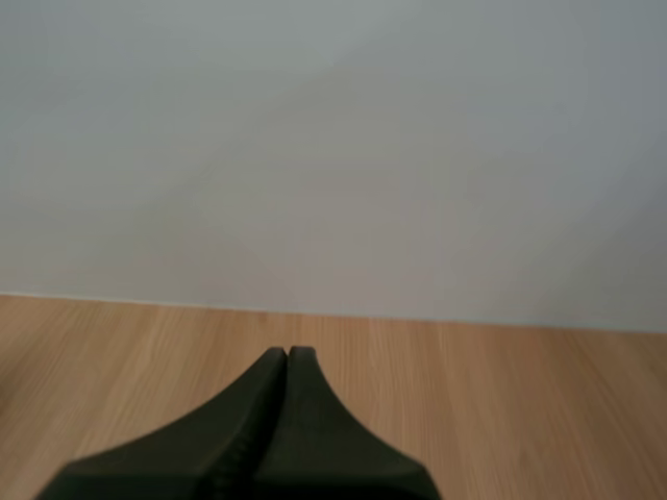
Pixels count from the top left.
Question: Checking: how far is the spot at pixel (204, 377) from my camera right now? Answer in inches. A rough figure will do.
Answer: Its depth is about 17 in.

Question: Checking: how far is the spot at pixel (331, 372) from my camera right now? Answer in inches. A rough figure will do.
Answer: Its depth is about 17 in.

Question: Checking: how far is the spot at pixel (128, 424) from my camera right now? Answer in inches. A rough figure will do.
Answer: Its depth is about 15 in.

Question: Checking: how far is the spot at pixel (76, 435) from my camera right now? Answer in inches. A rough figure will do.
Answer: Its depth is about 15 in.

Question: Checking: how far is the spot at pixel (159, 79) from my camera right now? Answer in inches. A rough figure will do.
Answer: Its depth is about 13 in.

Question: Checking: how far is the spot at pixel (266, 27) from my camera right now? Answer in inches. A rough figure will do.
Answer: Its depth is about 12 in.

